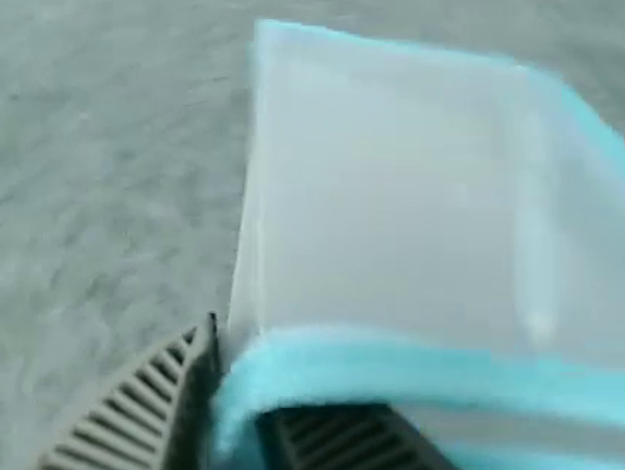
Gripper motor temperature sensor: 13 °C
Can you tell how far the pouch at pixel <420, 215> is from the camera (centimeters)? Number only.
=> 20.8
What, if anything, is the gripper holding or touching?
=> The gripper appears to be touching a translucent, pouch-like item with light blue edging.
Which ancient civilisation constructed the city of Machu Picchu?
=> Machu Picchu was constructed by the Inca civilisation.
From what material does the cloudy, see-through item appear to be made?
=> Flexible translucent plastic or silicone
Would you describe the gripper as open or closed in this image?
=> It appears to be open.
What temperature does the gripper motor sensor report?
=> 13 °C
